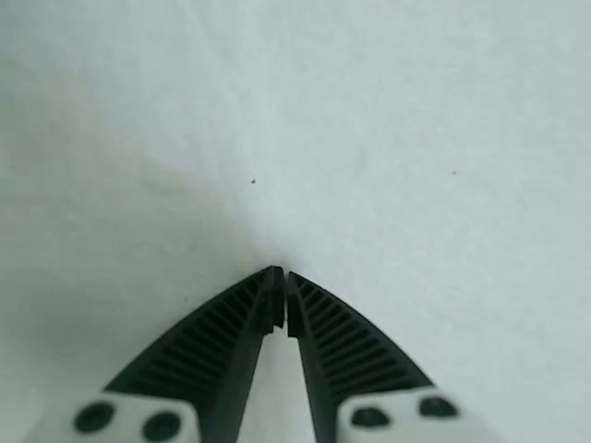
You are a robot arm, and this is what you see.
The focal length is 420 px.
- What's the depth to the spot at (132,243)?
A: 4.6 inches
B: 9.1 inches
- A
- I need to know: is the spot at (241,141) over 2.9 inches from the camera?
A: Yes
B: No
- A
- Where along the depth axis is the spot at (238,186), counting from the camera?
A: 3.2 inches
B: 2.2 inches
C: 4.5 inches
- C
